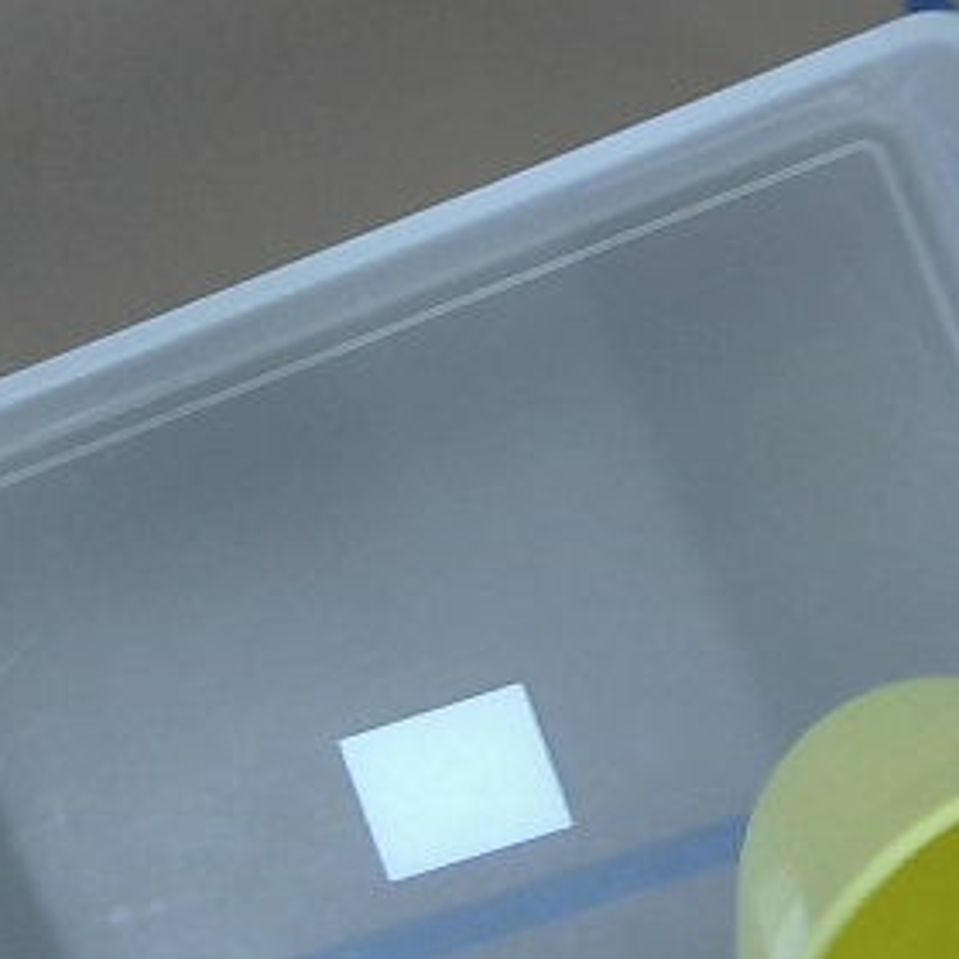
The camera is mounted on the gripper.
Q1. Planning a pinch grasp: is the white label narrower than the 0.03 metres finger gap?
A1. Nope

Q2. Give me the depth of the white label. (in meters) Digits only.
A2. 0.367

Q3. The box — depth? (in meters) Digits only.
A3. 0.369

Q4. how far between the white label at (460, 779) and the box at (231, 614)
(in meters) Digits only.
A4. 0.065

